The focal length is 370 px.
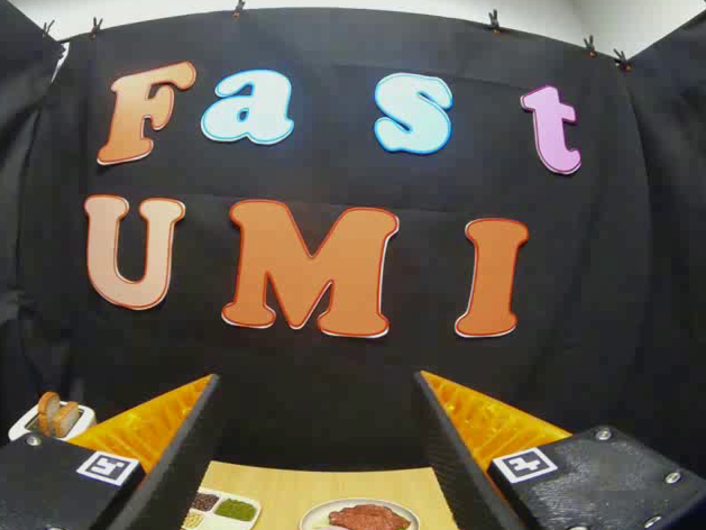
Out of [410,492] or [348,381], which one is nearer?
[410,492]

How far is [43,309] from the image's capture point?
2.547ft

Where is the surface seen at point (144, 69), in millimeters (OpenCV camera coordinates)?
(-617, -658, 816)

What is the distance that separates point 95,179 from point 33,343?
0.60 metres

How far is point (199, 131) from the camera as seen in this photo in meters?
0.81

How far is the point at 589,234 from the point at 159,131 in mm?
1209

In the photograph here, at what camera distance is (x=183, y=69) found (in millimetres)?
816

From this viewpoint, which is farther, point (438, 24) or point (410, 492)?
point (438, 24)

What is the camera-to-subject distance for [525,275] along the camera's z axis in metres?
0.85

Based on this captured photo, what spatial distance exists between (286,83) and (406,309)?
0.70 m

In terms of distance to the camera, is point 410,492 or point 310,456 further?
point 310,456

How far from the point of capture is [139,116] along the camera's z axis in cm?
80.5

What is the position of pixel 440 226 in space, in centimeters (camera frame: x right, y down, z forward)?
(20.4, -9.9, 83.3)

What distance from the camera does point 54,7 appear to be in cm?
83.5

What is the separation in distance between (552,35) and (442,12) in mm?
506

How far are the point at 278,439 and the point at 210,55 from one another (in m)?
1.19

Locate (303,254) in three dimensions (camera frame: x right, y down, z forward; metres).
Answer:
(-0.108, -0.026, 0.802)

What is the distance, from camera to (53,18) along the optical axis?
834mm

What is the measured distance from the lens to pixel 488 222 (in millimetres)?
843

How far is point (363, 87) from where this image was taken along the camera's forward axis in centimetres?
83.2

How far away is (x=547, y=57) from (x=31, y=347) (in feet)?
6.23
